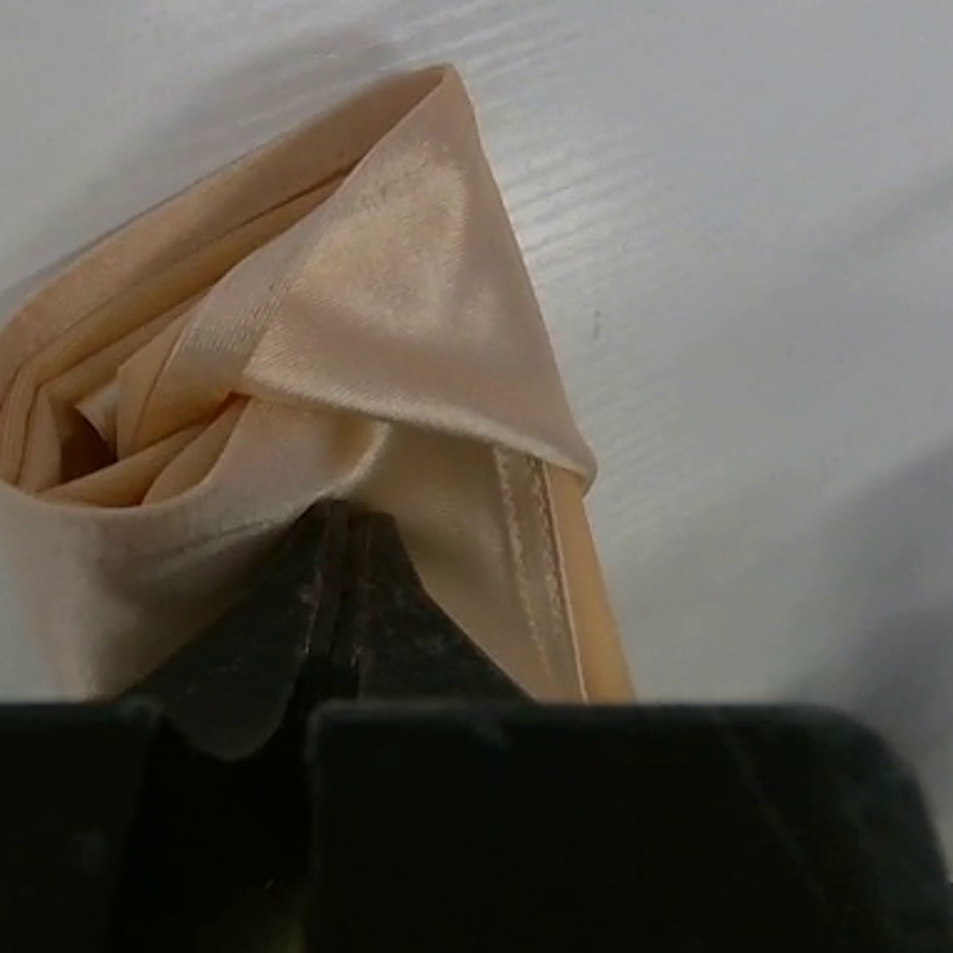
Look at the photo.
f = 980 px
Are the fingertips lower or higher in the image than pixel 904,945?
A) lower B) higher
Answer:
B) higher
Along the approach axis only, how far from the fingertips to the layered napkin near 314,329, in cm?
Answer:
0.6cm
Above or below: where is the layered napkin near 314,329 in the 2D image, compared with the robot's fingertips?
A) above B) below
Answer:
A) above
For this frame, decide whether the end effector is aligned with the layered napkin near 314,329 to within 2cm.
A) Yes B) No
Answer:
B) No
